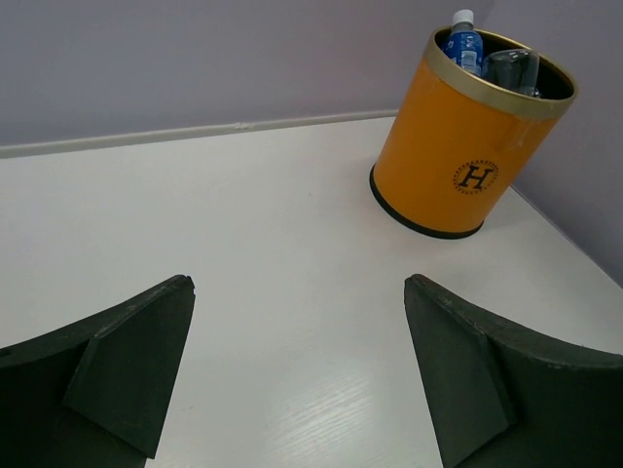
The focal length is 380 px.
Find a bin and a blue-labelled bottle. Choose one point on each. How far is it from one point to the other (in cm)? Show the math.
Bin: pixel (463, 136), depth ~ 52.3 cm
Blue-labelled bottle: pixel (463, 46), depth ~ 54.2 cm
Gap across the image ~ 13.5 cm
Depth gap = 54.2 - 52.3 = 1.9 cm
Straight-line distance = sqrt(gap across the image**2 + depth gap**2) = sqrt(13.5**2 + 1.9**2) = 13.6 cm
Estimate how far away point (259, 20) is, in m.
0.64
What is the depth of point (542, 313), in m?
0.59
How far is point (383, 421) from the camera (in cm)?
43.2
